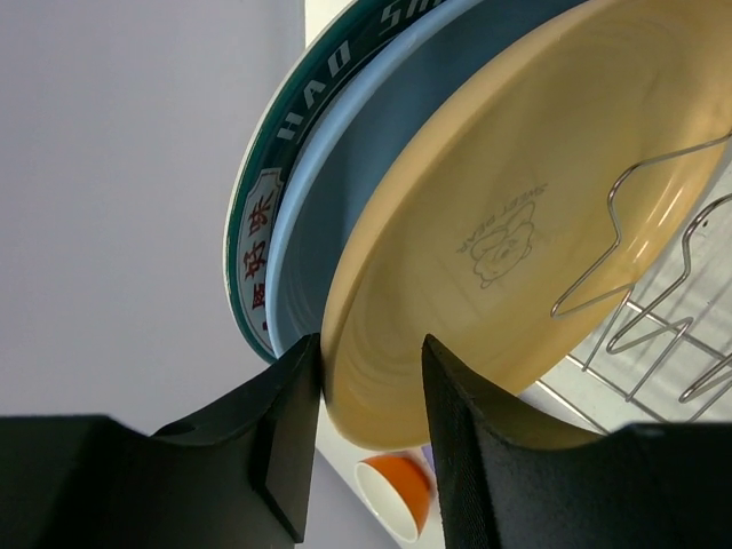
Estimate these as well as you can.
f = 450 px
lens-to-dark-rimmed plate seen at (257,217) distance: 14.8 cm
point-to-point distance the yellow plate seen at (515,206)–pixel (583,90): 4.4 cm
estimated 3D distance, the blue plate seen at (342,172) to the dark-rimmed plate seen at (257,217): 3.2 cm
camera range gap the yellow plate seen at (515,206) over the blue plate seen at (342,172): 2.7 cm
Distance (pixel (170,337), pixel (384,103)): 47.8 cm
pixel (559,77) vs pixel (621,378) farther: pixel (621,378)
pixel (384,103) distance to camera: 12.9 cm
